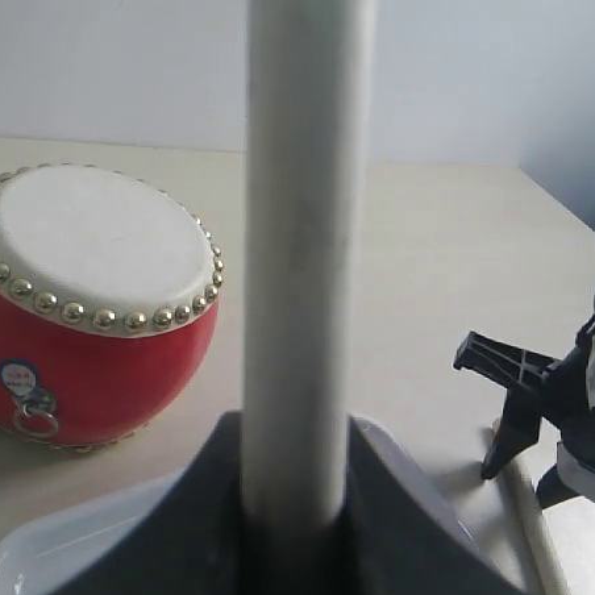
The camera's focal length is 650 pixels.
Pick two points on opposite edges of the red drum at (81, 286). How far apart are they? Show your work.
Real span ≈ 15.7 cm
Opposite edges: (31, 438), (119, 173)
Apparent span = √((119 - 31)² + (438 - 173)²) = 279 px
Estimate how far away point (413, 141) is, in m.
0.861
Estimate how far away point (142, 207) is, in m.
0.374
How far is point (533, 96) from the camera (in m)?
0.916
